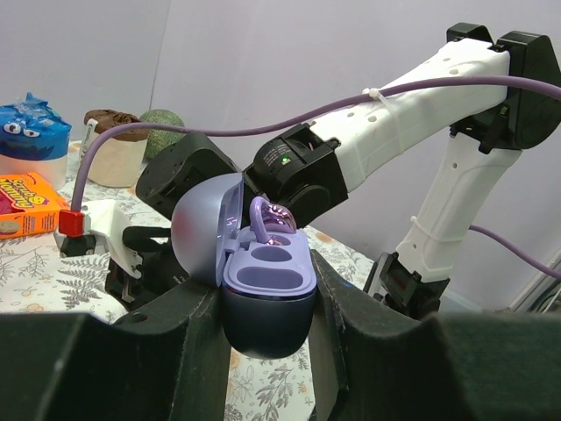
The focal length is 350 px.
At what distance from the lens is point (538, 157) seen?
2.074 ft

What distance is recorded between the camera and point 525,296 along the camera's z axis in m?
0.704

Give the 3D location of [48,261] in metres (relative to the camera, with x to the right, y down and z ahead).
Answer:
(-0.298, 0.064, 0.450)

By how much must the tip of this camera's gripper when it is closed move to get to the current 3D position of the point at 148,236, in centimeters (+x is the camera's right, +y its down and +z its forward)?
(-11.2, 0.3, 16.2)

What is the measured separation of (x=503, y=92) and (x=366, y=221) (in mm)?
512

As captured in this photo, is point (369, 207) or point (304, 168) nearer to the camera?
point (304, 168)

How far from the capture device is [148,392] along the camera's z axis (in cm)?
5.5

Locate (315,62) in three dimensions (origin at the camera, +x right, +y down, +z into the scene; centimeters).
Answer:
(9.2, -33.3, 75.5)

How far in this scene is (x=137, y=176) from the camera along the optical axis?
70.0cm

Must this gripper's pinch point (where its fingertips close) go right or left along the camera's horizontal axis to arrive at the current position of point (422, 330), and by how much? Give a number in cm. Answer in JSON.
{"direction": "right", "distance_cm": 1.9}

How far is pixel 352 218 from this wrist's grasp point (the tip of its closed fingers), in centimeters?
69.8

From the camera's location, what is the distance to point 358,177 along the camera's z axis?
0.311 metres

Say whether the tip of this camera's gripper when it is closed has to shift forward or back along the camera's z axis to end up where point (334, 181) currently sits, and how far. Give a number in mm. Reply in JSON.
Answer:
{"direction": "forward", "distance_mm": 150}

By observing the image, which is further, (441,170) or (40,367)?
(441,170)

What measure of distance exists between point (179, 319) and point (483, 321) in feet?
0.189

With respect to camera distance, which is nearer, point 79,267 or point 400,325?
point 400,325

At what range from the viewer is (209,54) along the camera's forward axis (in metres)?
0.854

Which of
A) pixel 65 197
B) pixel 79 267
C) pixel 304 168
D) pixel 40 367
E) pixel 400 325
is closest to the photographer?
pixel 40 367

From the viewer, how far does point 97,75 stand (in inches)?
30.93

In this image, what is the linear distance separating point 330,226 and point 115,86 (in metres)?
0.635

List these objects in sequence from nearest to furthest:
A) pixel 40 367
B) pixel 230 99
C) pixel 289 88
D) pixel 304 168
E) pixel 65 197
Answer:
1. pixel 40 367
2. pixel 304 168
3. pixel 65 197
4. pixel 289 88
5. pixel 230 99

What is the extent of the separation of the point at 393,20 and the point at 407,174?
310 millimetres

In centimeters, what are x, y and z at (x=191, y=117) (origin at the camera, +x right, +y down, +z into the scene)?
(-22.2, -26.1, 92.8)

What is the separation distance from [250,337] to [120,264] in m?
0.237

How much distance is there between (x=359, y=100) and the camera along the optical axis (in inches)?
12.40

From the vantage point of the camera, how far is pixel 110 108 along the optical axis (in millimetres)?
860

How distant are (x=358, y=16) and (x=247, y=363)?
67.9 cm
